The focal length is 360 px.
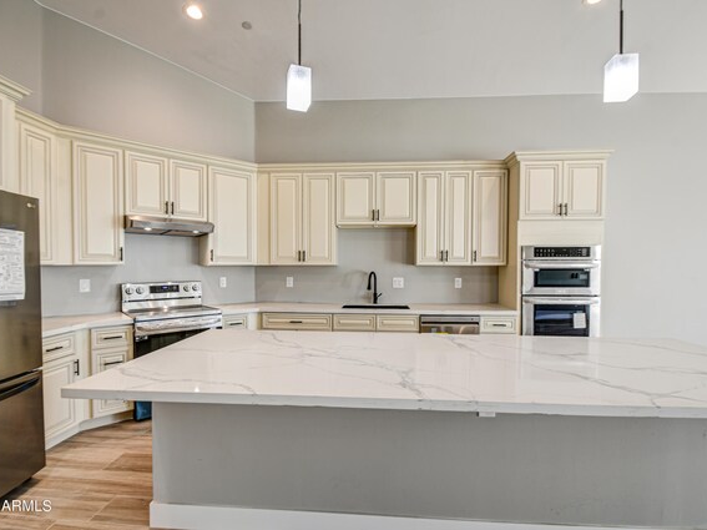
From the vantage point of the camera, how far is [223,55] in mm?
3385

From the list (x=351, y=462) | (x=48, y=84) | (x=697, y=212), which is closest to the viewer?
(x=351, y=462)

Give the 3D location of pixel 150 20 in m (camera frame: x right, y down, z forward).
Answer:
(-1.68, -2.03, 3.01)

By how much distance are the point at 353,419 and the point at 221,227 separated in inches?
104

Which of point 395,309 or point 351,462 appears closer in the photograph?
point 351,462

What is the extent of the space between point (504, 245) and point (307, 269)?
2140 millimetres

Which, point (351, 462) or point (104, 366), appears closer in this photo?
point (351, 462)

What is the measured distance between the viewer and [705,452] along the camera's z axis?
1469 millimetres

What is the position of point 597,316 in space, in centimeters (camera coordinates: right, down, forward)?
(221, 46, 318)

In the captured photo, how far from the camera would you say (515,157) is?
334 centimetres

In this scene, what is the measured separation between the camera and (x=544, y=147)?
3.80m

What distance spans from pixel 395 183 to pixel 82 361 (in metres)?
3.07

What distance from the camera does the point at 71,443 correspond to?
8.69 feet

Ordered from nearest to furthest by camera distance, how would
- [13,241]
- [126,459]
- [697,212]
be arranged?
[13,241] → [126,459] → [697,212]

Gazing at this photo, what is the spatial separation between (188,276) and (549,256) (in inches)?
139

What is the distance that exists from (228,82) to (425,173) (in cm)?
230

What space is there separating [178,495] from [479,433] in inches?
56.6

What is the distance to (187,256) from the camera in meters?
3.71

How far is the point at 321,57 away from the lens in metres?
3.33

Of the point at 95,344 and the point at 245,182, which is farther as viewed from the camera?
the point at 245,182

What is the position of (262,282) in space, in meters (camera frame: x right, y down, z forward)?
(-1.05, 0.20, 4.19)

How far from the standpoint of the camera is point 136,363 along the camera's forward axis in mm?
1579

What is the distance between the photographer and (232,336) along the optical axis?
2.13 metres
